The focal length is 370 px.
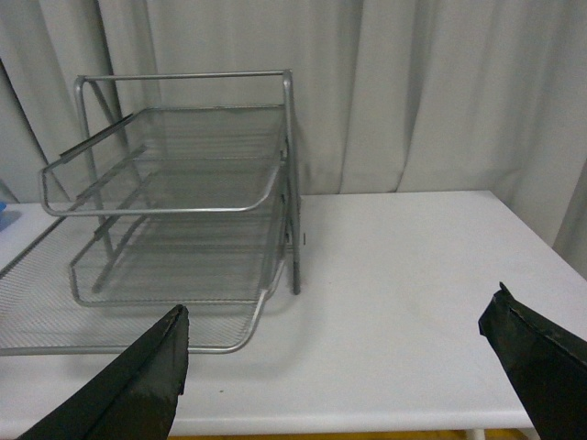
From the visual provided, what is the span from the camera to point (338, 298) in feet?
1.604

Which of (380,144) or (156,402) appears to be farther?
(380,144)

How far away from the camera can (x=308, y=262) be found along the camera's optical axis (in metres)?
0.554

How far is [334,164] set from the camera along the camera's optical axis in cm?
70.6

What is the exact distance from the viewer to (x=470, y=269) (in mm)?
530

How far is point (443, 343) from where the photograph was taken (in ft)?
1.372

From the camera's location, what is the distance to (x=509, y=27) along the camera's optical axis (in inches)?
22.47

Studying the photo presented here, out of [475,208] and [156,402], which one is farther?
[475,208]

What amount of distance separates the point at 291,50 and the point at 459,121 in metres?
0.322

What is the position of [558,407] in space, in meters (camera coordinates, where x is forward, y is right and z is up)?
(0.076, 0.056, -0.039)

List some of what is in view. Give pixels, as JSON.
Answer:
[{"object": "rack", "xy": [175, 203]}]

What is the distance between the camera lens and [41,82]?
0.609m

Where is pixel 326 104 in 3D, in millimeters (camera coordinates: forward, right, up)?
(640, 58, 211)

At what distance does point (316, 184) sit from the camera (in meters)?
0.731

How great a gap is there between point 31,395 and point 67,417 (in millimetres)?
424

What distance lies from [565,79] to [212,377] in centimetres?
69.5

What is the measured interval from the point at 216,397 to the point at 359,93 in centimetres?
51.5

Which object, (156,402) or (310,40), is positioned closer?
(156,402)
